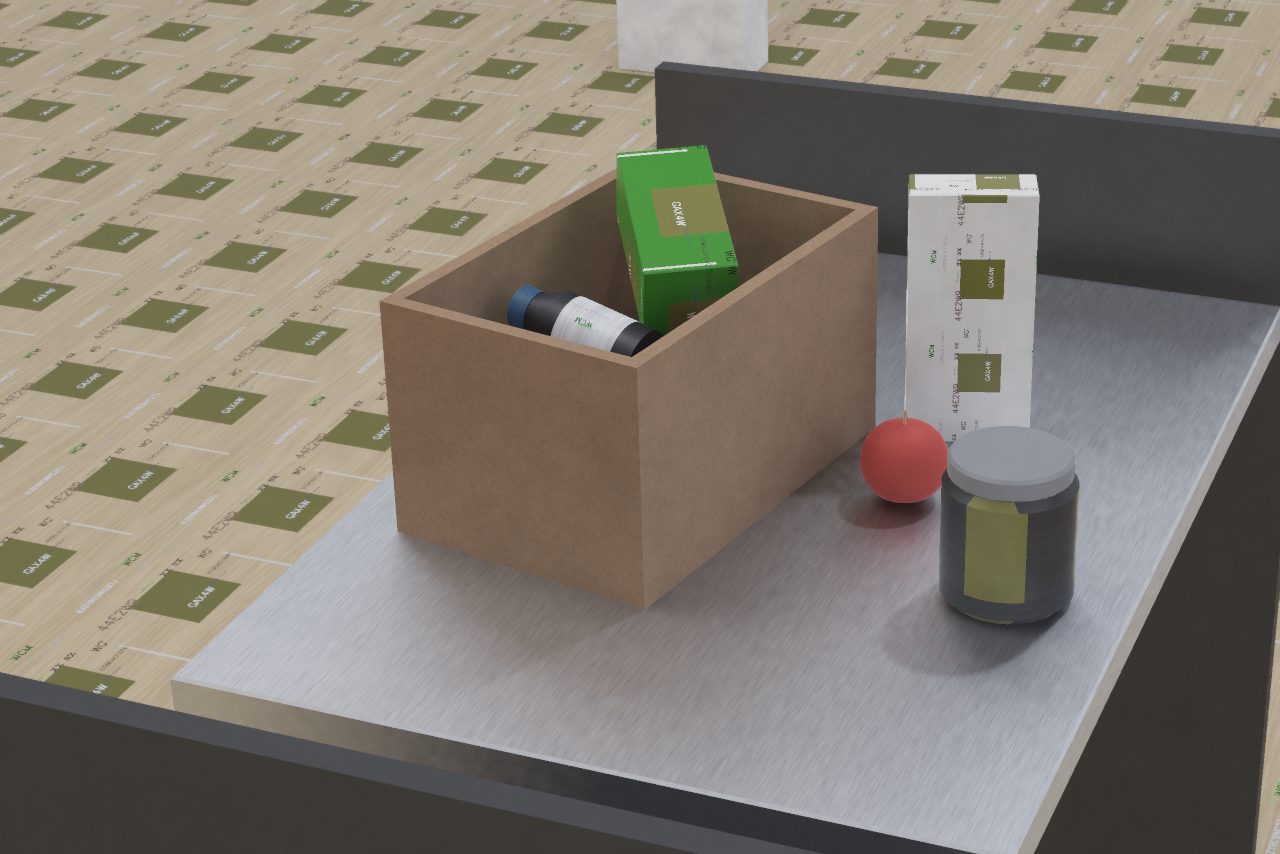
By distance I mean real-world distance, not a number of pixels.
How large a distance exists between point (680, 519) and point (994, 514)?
206 millimetres

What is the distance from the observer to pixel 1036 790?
1.490 meters

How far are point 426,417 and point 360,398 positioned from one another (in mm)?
2025

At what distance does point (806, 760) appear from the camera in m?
1.524

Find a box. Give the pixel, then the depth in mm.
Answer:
(673, 234), 1764 mm

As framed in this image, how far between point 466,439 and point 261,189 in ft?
9.308

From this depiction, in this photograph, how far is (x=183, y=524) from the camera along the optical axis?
3413 millimetres

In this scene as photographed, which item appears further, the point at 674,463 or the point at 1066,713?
the point at 674,463

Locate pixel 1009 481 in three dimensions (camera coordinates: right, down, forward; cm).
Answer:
(22.5, 3.3, 160.7)

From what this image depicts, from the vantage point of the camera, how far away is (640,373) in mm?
1610

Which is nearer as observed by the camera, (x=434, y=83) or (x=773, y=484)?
(x=773, y=484)

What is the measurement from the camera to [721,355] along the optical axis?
1.689m

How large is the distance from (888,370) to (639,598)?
1.278 feet

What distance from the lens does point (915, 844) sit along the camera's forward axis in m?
1.456

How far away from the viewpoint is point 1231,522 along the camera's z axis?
2204 millimetres

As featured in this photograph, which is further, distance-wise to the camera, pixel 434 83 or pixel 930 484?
pixel 434 83

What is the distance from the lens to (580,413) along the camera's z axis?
164.6 centimetres

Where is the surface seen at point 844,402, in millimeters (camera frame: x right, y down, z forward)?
(143, -17, 1851)
